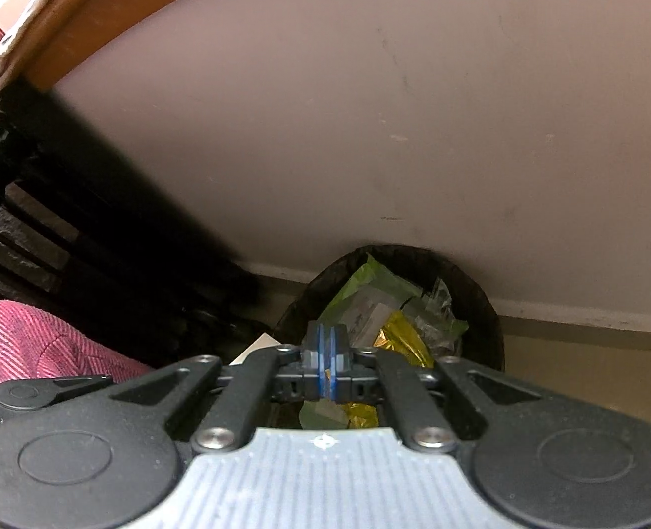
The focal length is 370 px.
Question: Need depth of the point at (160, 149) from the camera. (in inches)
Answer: Looks like 16.1 in.

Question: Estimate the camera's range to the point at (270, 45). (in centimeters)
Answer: It's about 22.0 cm away.

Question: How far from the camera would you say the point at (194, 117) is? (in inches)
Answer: 13.0 in or so.

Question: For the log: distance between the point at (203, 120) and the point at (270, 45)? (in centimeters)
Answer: Best guess: 13.5 cm.

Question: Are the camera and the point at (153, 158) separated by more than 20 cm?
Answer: Yes.

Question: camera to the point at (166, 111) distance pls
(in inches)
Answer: I'd say 13.0 in.

